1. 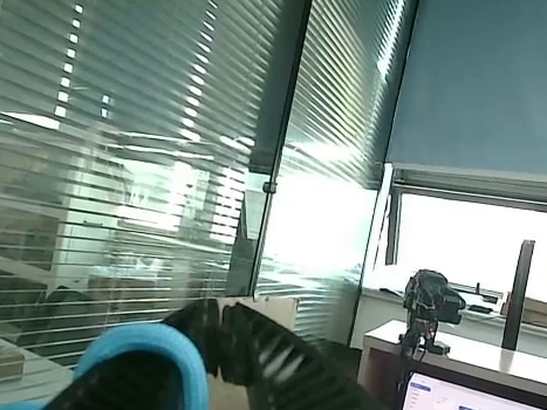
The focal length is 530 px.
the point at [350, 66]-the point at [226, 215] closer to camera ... the point at [226, 215]
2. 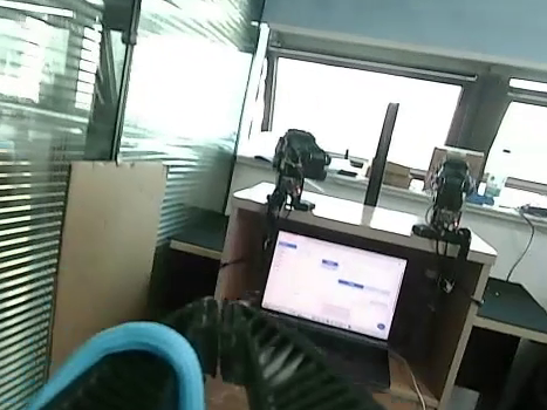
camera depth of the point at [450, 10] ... 7.8 ft
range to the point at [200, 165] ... 7.3 ft
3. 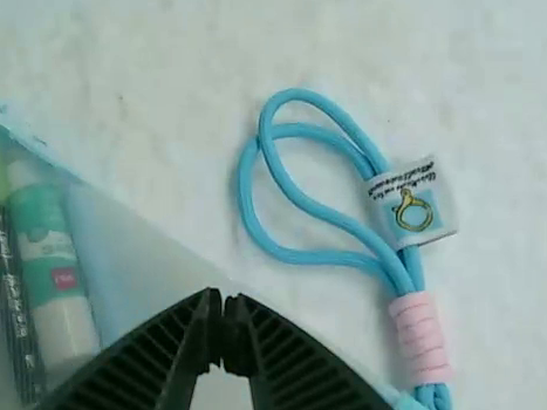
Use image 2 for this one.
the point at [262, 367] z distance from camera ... 0.4 ft
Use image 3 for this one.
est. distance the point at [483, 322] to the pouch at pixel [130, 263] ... 0.5 ft
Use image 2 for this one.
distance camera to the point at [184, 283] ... 7.3 ft
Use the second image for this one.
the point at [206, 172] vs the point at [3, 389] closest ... the point at [3, 389]
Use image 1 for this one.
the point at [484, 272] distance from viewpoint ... 8.4 ft
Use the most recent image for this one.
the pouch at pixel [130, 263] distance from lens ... 0.8 ft
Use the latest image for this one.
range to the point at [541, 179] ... 0.9 ft
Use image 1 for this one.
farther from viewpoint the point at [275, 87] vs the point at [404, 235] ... the point at [404, 235]
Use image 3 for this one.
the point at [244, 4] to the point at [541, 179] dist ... 0.6 ft
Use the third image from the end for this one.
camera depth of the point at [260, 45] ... 5.0 ft
